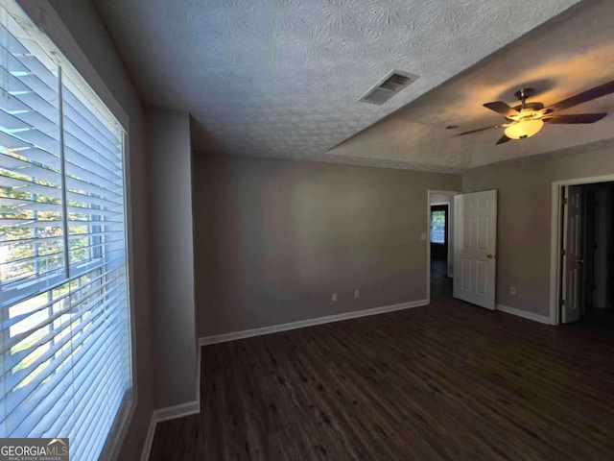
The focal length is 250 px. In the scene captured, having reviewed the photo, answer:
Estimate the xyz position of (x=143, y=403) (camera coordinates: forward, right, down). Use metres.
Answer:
(1.66, -1.09, 1.16)

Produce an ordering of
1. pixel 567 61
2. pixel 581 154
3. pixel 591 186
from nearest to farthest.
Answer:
pixel 567 61
pixel 581 154
pixel 591 186

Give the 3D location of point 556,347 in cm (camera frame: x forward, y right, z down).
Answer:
(298, 300, 140)

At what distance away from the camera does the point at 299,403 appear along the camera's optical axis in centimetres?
213

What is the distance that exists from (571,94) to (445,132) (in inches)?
48.8

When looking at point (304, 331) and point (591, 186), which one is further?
point (591, 186)

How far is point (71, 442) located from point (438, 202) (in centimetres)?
886

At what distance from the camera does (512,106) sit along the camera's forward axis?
8.14ft

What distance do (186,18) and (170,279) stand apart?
1676mm

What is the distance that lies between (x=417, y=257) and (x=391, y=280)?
0.67 meters

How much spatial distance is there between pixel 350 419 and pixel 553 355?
2563mm

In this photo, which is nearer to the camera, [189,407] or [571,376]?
[189,407]

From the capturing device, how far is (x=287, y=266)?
3.61 metres

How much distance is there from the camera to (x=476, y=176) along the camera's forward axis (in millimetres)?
4574

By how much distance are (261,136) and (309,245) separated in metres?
1.71

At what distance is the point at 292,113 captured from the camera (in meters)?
2.11

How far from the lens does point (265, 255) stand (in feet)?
11.5

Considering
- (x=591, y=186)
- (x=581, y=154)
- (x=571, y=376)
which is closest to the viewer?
(x=571, y=376)

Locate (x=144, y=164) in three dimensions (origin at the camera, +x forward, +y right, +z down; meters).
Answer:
(1.82, -1.19, -0.48)

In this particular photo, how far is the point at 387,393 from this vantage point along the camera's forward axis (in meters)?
2.25

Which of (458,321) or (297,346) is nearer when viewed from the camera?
(297,346)

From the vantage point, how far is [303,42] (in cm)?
127

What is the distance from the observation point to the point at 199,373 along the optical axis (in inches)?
99.0
